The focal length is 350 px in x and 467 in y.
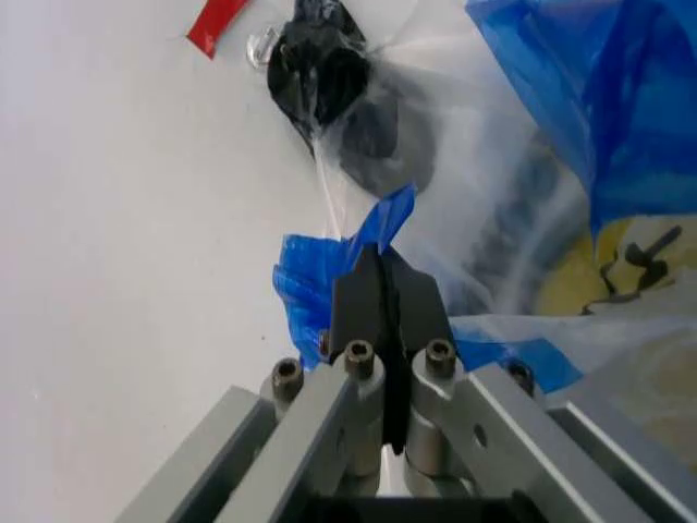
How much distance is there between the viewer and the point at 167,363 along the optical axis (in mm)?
256

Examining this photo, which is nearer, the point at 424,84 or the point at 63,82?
the point at 424,84

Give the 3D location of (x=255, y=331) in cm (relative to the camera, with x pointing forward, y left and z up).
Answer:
(24.7, 6.2, -3.5)

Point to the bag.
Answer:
[326, 279]

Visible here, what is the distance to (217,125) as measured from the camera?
25.5 cm

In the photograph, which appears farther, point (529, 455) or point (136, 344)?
point (136, 344)

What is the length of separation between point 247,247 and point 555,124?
197 mm

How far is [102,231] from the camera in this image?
26.7 cm

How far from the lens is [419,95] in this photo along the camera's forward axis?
21.5 cm

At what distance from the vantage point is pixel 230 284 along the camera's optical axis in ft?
0.82

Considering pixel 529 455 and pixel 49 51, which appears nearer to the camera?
pixel 529 455

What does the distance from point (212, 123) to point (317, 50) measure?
3.60 inches

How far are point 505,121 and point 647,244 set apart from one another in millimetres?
84

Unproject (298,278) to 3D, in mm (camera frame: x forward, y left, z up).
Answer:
(147, 19, -4)

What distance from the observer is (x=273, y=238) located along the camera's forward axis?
0.808 feet

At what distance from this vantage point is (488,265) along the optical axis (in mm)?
196

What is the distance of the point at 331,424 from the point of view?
0.07m

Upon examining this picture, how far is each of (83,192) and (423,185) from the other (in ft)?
0.84
